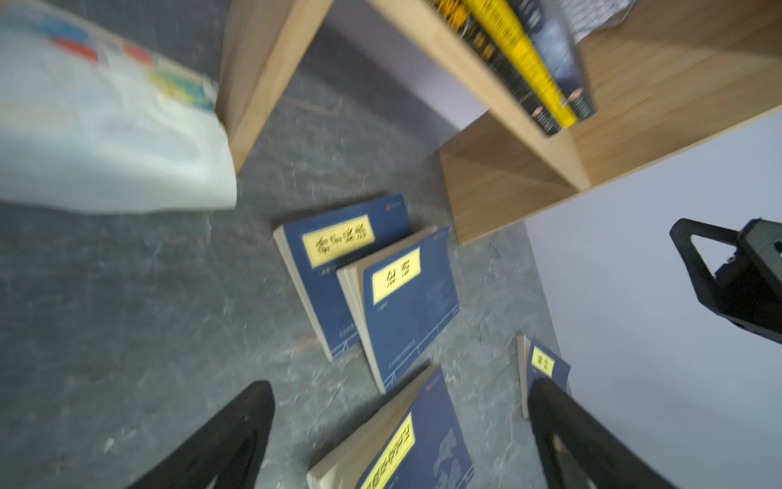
<question>If the goal is to get the yellow book nearer the photo's vertical midline, should I tap its left or right side?
[A] left [B] right</question>
<answer>B</answer>
<question>Suppose a robot must pull the yellow book, not push it, so it ends up further off-centre in the image. Which side of the yellow book should the gripper hold, left or right?
[A] right [B] left</question>
<answer>A</answer>
